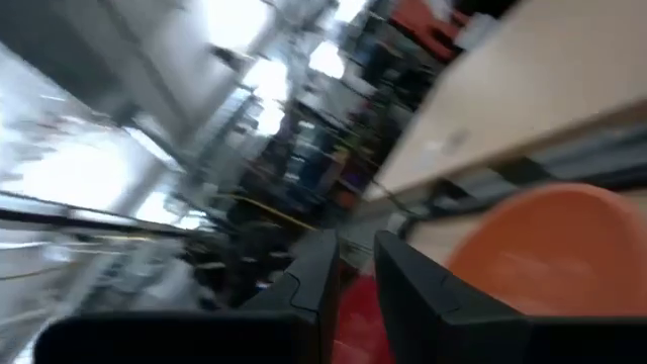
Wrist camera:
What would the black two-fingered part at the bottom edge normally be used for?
Gripping and picking things up

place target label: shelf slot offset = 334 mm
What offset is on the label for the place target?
334 mm

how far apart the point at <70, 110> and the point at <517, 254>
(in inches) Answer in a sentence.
It comes to 145.3 inches.

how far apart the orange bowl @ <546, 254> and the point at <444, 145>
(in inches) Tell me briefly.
Looks like 23.0 inches.

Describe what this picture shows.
A blurry, tilted wrist-camera view with dark gripper fingers at the bottom, a rounded orange object and a red one close by, a pale wooden surface at upper right, and a cluttered, brightly lit room behind.

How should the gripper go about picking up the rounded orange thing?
Pinch it gently by the edge

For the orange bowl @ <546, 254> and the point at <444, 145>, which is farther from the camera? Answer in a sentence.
I'd go with the point at <444, 145>.

